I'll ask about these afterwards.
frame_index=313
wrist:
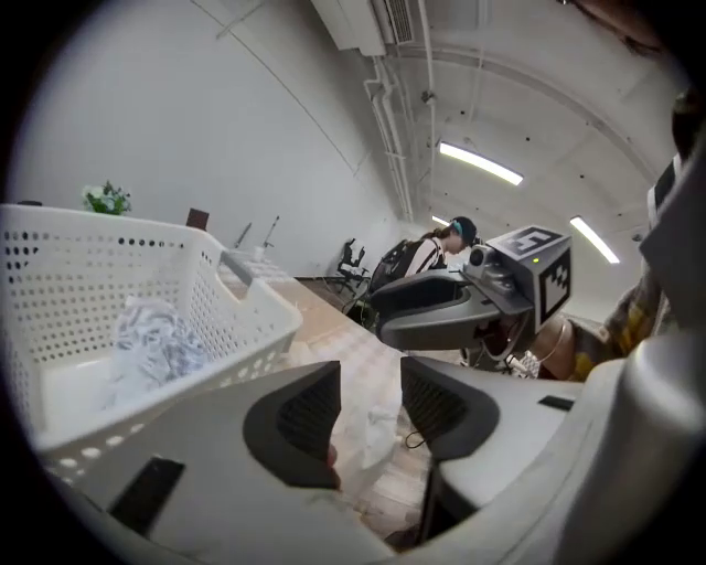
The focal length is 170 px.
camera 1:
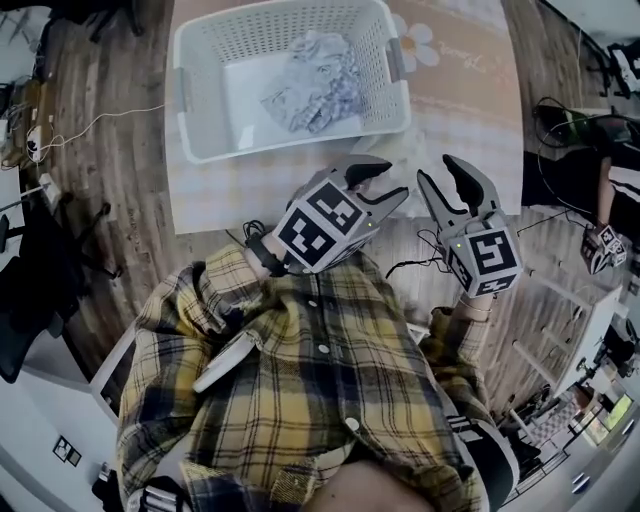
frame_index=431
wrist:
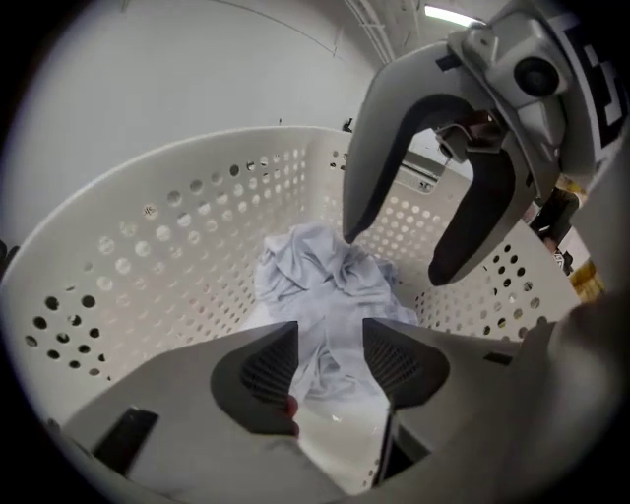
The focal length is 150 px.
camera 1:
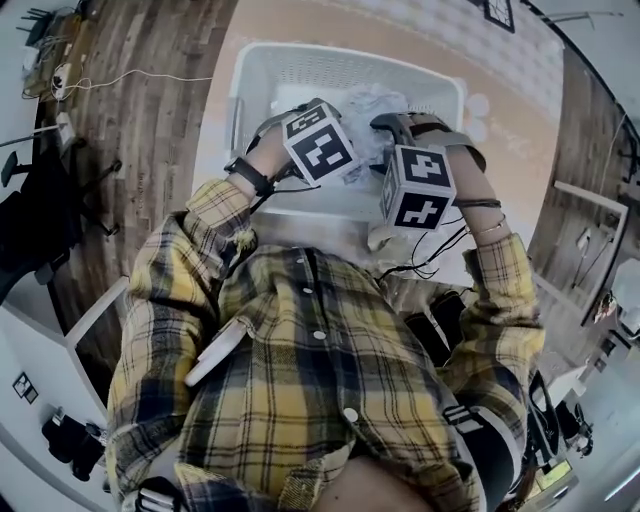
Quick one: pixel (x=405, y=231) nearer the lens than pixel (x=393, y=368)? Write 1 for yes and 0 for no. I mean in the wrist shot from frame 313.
0
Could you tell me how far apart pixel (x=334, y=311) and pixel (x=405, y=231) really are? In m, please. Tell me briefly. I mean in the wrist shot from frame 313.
Straight line: 5.67 metres.
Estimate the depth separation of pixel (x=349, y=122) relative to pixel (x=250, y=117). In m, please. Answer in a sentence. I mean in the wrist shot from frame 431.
The gap is 1.46 metres.
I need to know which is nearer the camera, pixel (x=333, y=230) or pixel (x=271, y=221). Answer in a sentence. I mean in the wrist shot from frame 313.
Pixel (x=271, y=221) is closest.
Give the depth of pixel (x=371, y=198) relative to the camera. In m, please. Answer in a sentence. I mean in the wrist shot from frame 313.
It's about 3.50 metres away.
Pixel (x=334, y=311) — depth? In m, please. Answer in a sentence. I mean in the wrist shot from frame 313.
The depth is 0.69 metres.
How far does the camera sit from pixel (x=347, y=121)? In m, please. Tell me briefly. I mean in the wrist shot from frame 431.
About 2.61 metres from the camera.
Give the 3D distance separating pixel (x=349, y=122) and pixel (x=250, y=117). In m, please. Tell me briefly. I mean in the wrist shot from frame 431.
Close to 2.36 metres.
